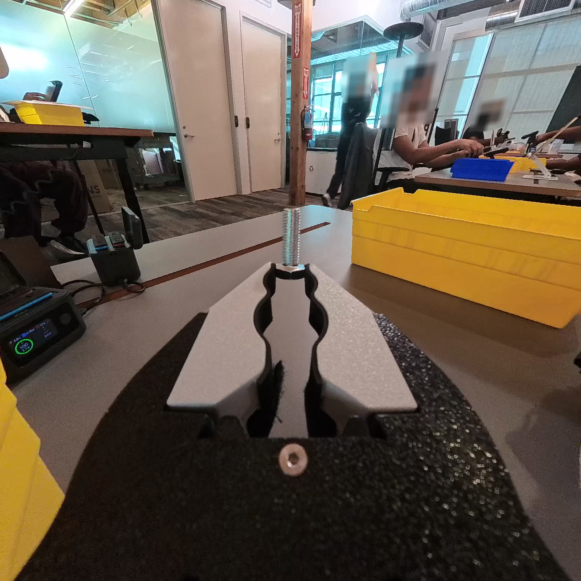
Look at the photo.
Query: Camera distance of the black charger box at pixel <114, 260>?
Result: I'd say 0.323m.
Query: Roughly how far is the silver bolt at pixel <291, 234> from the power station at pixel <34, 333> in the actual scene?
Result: The distance is about 0.238m.
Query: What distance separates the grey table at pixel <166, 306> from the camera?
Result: It's 0.298m away.
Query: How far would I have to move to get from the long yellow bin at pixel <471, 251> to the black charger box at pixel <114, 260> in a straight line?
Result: Close to 0.449m.
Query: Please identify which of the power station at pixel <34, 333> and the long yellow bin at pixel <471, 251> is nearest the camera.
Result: The power station is closer to the camera.
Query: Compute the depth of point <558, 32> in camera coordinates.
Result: 4.270m or so.
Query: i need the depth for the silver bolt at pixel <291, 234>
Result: Estimated at 0.129m.
